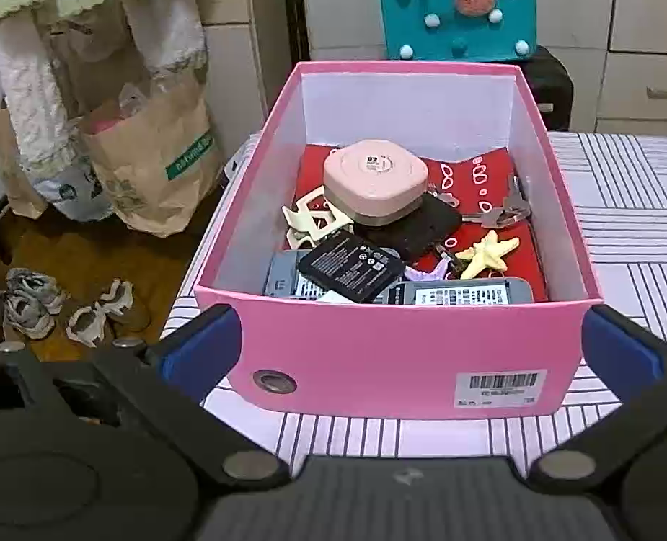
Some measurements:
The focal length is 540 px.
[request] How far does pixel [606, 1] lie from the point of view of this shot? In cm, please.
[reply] 99.2 centimeters
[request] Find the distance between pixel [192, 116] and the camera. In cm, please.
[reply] 126.9 centimeters
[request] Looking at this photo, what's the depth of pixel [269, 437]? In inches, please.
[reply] 12.9 inches
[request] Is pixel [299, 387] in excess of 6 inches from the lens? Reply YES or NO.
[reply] YES
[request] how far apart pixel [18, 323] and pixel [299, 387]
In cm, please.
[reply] 125.6 centimeters
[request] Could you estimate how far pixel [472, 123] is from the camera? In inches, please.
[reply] 18.9 inches
